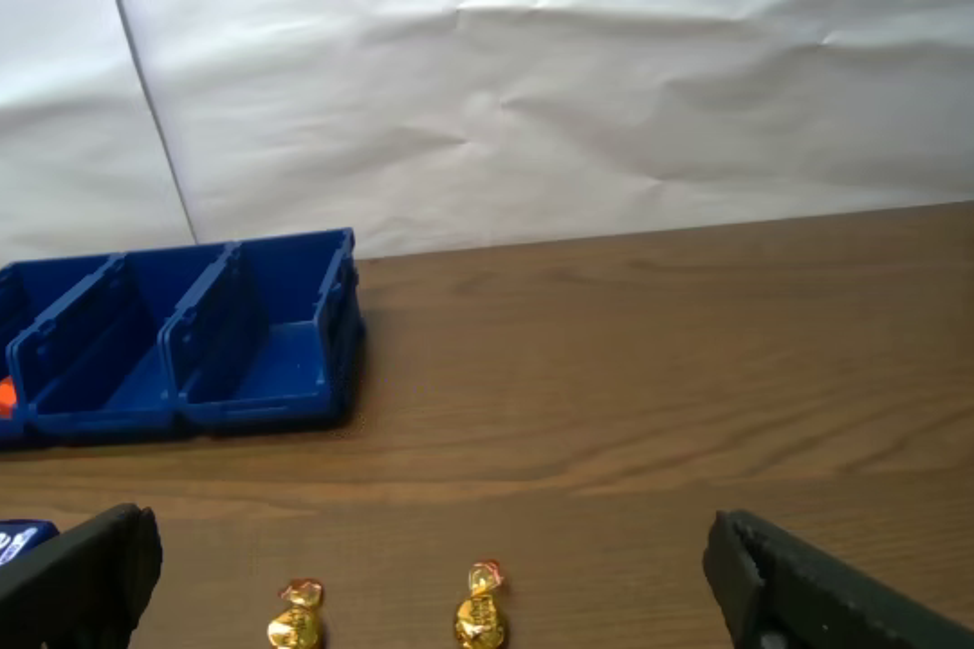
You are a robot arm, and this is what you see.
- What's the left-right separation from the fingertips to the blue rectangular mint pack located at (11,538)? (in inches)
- 9 in left
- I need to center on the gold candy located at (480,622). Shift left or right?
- right
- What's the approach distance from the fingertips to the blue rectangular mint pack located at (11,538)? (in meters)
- 0.14 m
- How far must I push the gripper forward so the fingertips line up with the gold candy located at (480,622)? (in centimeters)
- 9 cm
